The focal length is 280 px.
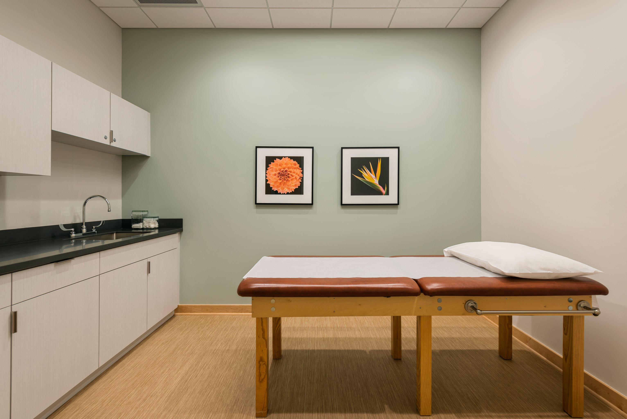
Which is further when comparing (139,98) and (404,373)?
(139,98)

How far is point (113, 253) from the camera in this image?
6.43ft

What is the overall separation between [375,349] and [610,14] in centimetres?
263

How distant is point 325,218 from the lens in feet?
9.64

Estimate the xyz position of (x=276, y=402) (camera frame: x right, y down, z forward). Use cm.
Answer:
(-21, 111, 162)

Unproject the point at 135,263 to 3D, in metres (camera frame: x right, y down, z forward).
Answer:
(-1.38, 0.42, 2.20)

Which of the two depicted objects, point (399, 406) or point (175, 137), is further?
point (175, 137)

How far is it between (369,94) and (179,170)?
2.13 m

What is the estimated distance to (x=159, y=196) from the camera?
2930 mm

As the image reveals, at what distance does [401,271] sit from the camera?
5.34 feet

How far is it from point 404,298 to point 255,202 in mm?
1889

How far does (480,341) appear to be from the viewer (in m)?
2.34

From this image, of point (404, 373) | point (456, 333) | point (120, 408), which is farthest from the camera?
point (456, 333)

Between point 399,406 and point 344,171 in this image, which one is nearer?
point 399,406

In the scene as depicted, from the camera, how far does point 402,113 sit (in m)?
2.94

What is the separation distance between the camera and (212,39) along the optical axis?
2.94 meters

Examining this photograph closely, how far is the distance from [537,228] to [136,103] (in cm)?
386

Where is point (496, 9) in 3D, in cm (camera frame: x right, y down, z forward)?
(173, -189, 268)

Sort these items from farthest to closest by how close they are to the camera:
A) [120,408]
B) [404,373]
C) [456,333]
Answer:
[456,333] → [404,373] → [120,408]

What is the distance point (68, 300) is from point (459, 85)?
3686 millimetres

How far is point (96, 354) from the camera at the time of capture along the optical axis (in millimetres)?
1798

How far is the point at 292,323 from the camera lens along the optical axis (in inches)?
106

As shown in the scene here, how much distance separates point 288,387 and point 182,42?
330 centimetres
